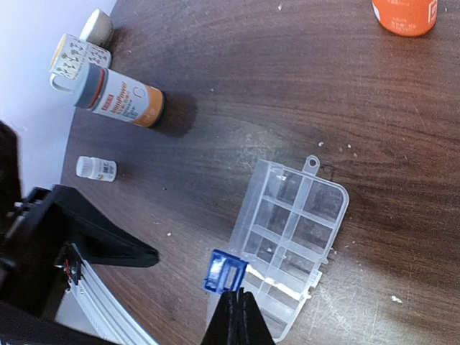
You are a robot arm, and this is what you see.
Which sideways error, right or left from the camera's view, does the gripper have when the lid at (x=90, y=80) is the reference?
right

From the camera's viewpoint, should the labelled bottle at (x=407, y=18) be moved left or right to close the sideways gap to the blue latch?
left

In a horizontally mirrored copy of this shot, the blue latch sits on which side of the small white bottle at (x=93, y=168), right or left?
left

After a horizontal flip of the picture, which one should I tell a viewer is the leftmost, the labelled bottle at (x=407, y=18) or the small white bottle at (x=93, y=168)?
the labelled bottle

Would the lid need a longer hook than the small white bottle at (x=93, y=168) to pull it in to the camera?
no

